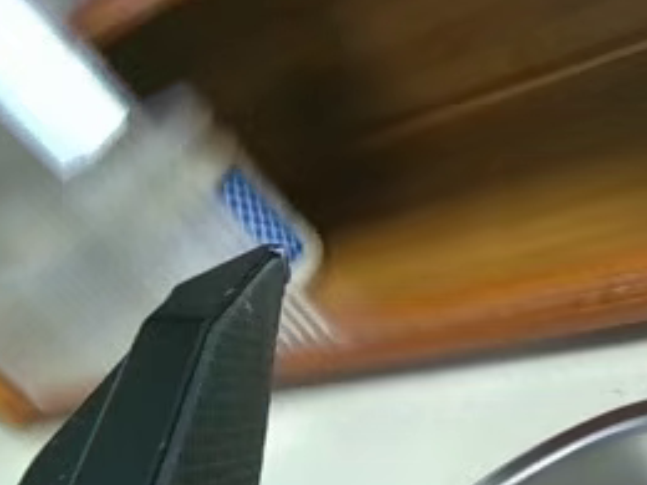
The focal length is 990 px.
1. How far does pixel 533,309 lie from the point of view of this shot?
roughly 32.6 centimetres
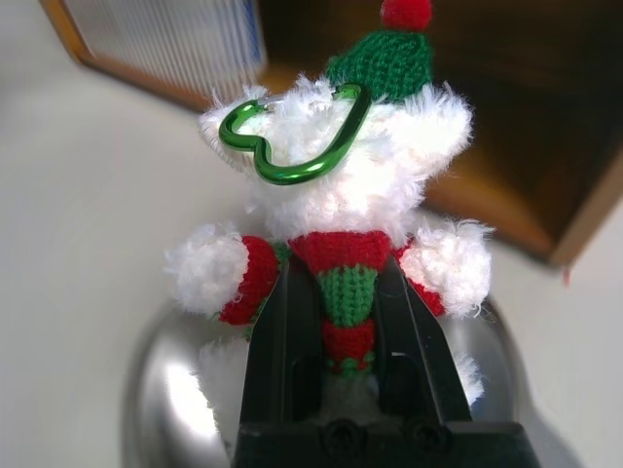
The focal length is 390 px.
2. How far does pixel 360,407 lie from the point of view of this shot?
roughly 7.4 centimetres
